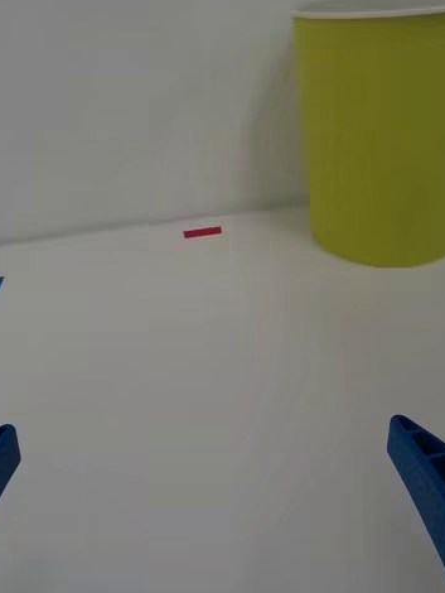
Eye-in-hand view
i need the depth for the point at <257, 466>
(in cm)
31.3
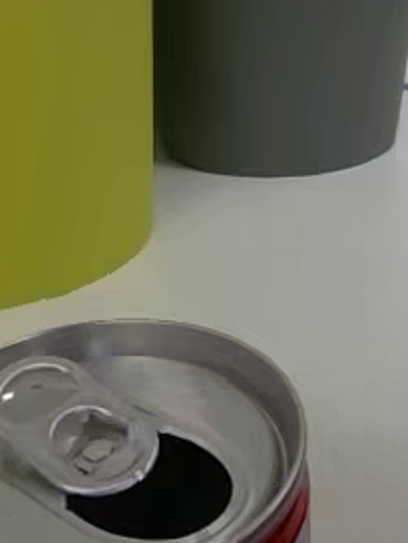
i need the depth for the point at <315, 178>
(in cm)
45.7
